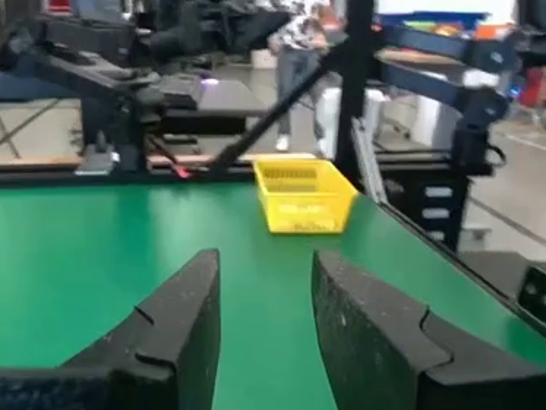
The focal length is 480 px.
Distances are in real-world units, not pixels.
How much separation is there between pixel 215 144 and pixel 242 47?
1.862 feet

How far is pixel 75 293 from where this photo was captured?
440 mm

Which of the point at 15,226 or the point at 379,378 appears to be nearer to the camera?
the point at 379,378

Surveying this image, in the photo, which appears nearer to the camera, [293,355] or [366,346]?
[366,346]

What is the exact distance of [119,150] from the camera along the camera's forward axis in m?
0.743

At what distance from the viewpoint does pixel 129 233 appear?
58.1 centimetres

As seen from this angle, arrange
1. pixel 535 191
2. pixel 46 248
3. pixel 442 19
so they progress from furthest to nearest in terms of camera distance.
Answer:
pixel 535 191
pixel 442 19
pixel 46 248

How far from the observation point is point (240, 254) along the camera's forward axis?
550 millimetres

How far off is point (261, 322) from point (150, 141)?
1.496 ft

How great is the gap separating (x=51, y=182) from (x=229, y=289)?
1.357 ft

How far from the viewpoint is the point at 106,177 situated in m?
0.744

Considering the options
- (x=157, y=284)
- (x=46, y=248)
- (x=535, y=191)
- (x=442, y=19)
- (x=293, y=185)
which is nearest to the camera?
(x=157, y=284)

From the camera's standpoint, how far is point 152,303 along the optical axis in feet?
0.248

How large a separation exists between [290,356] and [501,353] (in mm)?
332

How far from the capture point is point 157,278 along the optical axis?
48.1 centimetres

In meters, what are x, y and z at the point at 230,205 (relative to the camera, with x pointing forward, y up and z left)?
(0.692, -0.001, 0.064)

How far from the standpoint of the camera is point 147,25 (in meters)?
0.646

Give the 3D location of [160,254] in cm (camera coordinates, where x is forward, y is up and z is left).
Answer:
(53.5, -5.6, 13.0)

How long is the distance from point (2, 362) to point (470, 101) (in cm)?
77.0

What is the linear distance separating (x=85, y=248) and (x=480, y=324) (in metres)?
0.415

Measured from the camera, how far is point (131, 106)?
0.693 metres

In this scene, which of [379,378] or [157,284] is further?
[157,284]

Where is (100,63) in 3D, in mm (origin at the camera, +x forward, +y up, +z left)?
(714, 222, 272)
